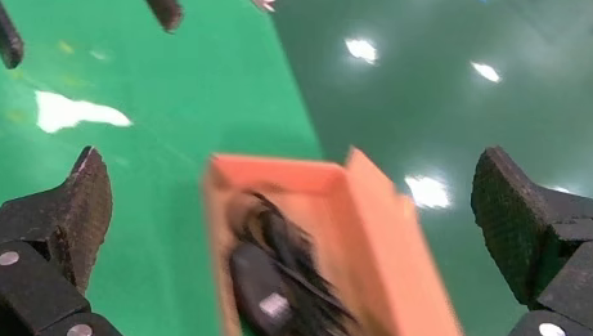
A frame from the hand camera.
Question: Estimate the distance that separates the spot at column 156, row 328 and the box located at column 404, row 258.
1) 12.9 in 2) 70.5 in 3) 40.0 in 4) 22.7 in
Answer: 1)

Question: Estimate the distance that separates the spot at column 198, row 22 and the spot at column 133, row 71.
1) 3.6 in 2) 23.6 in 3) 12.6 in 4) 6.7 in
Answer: 4)

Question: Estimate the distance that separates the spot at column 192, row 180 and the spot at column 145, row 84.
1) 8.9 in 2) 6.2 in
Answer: 2)

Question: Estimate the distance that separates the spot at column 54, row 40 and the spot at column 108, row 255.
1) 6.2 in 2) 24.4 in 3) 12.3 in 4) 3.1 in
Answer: 3)

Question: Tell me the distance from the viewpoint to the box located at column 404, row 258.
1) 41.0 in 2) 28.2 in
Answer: 2)

